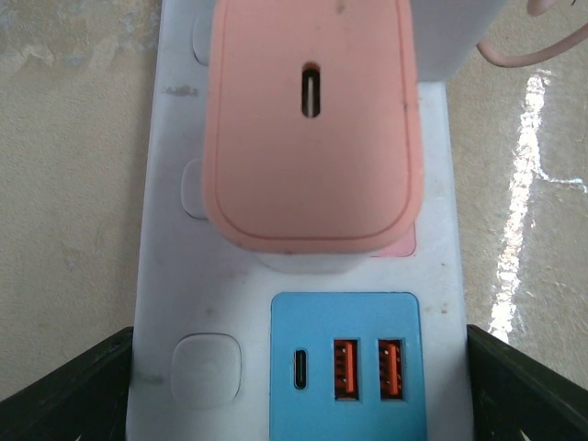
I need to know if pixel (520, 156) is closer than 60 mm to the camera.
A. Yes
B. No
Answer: B. No
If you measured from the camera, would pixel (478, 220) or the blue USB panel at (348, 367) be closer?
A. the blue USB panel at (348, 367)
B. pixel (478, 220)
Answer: A. the blue USB panel at (348, 367)
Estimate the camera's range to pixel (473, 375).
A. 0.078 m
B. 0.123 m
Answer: A. 0.078 m
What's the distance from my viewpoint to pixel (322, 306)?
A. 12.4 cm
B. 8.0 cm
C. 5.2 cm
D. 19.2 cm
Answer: B. 8.0 cm
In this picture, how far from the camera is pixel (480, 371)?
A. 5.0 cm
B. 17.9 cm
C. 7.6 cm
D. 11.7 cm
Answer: C. 7.6 cm
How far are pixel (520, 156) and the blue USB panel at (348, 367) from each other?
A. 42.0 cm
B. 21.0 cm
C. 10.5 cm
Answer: C. 10.5 cm
